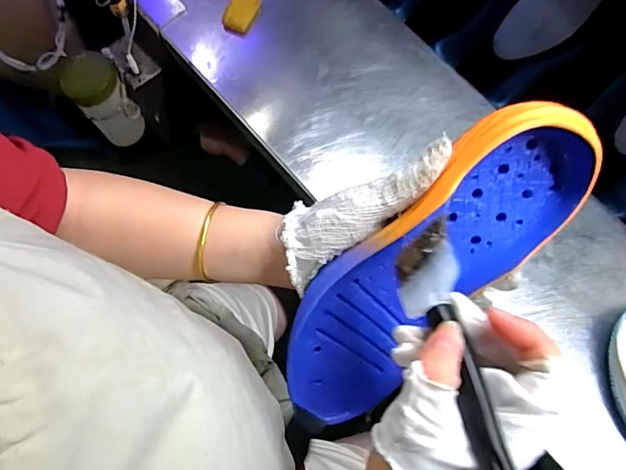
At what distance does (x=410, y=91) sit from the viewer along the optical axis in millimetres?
610

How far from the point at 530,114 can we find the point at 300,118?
34.9 cm

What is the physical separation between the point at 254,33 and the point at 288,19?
0.047 metres

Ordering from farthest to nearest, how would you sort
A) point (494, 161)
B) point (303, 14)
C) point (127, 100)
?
point (127, 100)
point (303, 14)
point (494, 161)

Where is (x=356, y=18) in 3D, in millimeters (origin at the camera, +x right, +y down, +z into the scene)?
(51, -269, 641)

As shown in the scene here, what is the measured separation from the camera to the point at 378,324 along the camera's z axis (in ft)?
1.075

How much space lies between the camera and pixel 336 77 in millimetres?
606

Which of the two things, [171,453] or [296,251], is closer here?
[171,453]

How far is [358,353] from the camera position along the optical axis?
0.332 meters

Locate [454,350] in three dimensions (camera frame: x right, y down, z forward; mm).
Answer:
(67, 57, 227)

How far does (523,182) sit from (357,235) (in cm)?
10.5

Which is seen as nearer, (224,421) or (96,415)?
(96,415)

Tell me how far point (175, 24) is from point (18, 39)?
12.21 inches

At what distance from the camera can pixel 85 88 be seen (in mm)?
648

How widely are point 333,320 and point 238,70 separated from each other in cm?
42.2

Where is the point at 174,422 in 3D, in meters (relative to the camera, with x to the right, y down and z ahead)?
(-0.063, 0.084, 0.198)

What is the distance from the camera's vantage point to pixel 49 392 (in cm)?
15.1

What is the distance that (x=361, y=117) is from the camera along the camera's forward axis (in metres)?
0.595

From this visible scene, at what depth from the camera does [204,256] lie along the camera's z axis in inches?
13.56

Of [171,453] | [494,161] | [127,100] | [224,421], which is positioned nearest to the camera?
[171,453]

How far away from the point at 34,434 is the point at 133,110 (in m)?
0.643

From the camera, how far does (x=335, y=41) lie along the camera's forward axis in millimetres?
627

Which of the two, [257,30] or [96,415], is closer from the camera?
[96,415]
